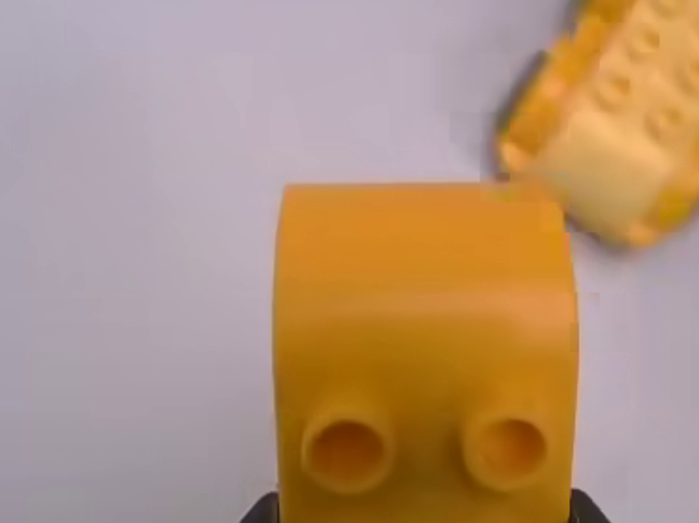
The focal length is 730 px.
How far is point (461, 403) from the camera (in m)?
0.076
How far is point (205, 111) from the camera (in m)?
0.220
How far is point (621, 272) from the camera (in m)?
0.219
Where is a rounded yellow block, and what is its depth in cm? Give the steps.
Location: (424, 300)
Edges: (276, 425), (574, 425)
Size in the image = 574 - 276 = 298 px
True size ≈ 3.1 cm
Depth = focal length * true size / size in the image = 730 * 3.1 / 298 = 7.6 cm
